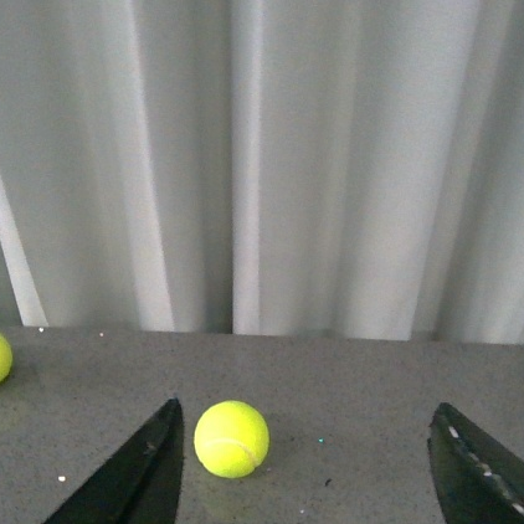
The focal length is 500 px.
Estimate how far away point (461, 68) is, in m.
0.46
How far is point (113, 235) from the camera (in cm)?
60.7
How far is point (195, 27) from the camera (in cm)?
47.4
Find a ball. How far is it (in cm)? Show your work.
Location: (231, 433)
Opposite edges: (231, 401), (231, 477)
Span in the image = 477 - 401 = 76 px
Real span ≈ 6.5 cm
Depth = focal length * real span / span in the image = 500 * 6.5 / 76 = 42.8 cm
